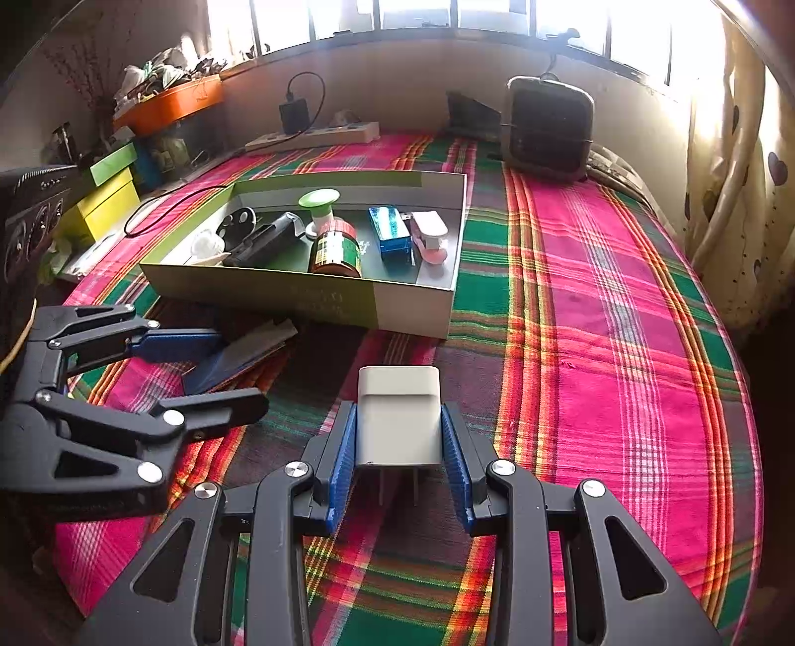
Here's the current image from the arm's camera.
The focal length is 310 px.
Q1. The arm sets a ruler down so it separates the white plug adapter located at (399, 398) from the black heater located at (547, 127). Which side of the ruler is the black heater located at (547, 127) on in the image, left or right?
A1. right

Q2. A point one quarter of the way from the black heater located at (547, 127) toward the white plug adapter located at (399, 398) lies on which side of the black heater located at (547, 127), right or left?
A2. left

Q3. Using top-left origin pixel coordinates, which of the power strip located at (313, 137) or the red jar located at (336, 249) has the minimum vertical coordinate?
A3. the power strip

